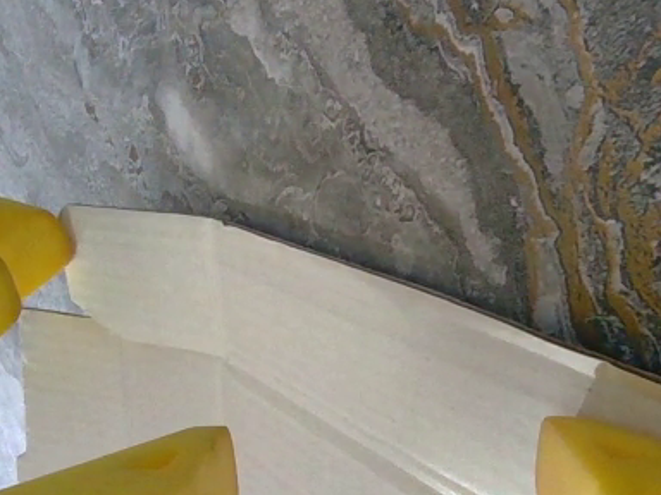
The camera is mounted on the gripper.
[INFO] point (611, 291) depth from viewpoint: 8.8 centimetres
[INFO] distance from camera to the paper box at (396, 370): 11.9 centimetres
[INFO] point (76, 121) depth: 23.3 centimetres
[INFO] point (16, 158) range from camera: 29.8 centimetres
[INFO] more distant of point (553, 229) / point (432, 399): point (432, 399)
